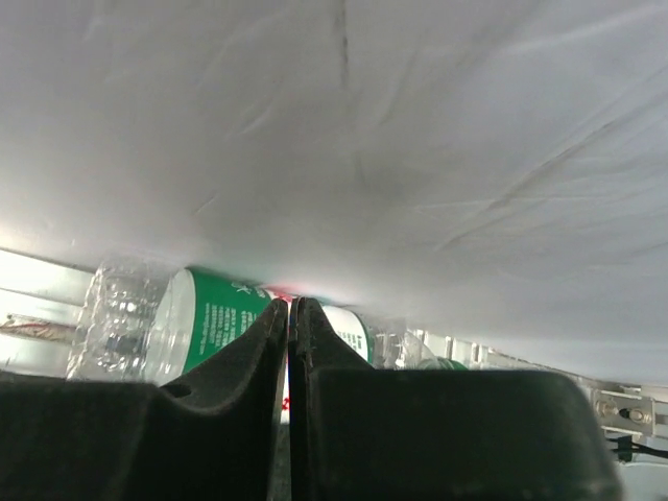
Distance from camera: which is greater, the point at (3, 455) or the point at (437, 338)? Answer in a sentence.
The farther one is the point at (437, 338).
Let me know the depth of the point at (40, 463). No need to be exact. Tell me briefly.
Looks like 3 centimeters.
depth from camera for the point at (633, 385)
No need to be exact. Tell me briefly.
Close to 43 centimeters.
